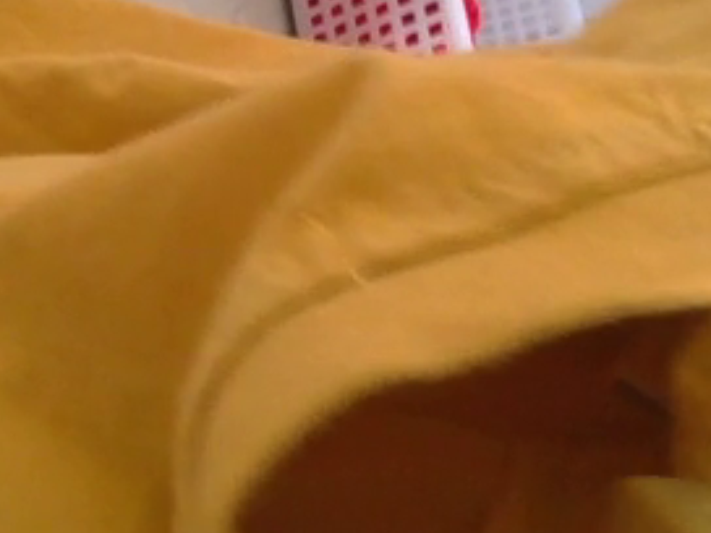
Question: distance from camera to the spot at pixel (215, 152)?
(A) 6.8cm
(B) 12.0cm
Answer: (B) 12.0cm

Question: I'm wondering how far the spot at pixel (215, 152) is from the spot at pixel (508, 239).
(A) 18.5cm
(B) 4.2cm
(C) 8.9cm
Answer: (B) 4.2cm

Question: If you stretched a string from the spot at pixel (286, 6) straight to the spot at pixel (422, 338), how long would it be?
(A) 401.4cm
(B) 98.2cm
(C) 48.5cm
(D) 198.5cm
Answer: (C) 48.5cm

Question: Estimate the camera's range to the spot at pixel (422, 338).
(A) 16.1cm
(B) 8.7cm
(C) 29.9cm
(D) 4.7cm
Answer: (B) 8.7cm

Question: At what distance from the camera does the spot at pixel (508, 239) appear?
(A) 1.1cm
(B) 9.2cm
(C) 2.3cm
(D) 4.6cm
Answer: (B) 9.2cm

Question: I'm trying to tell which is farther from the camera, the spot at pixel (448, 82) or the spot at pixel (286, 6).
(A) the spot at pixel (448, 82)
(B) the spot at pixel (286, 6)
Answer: (B) the spot at pixel (286, 6)

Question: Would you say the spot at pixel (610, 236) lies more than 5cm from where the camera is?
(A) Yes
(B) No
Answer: (A) Yes

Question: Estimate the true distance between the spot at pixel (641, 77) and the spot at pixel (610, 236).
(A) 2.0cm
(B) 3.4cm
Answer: (A) 2.0cm

